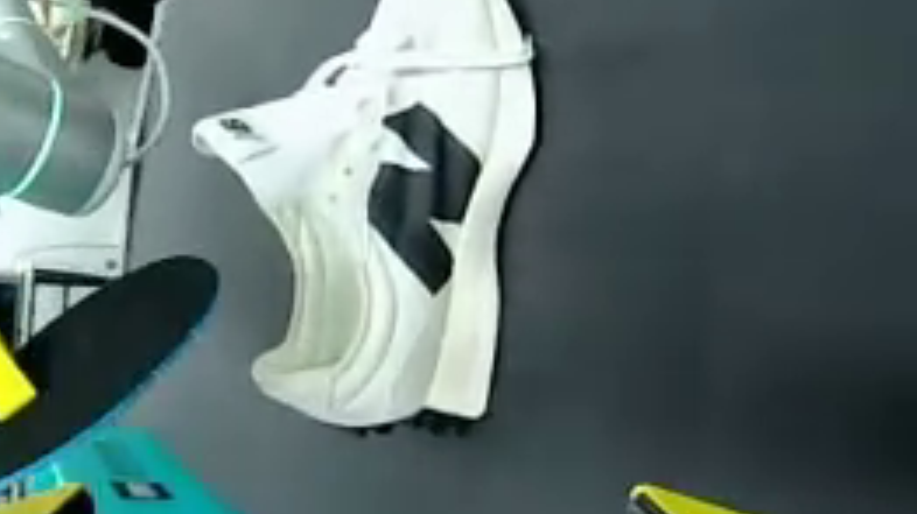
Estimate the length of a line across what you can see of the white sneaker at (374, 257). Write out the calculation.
Real size ~ 21.3 cm
Edges: (358, 38), (387, 422)
Size in pixels = sqrt((387 - 358)**2 + (422 - 38)**2) = 385 px
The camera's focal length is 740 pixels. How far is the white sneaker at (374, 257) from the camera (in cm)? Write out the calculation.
Distance from the camera = focal length * real size / size in pixels = 740 * 21.3 / 385 = 40.9 cm
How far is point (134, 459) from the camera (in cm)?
79.1
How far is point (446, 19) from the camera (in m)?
0.403
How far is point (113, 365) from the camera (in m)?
0.297
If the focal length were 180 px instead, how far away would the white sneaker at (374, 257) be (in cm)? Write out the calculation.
Distance from the camera = focal length * real size / size in pixels = 180 * 21.3 / 385 = 10.0 cm
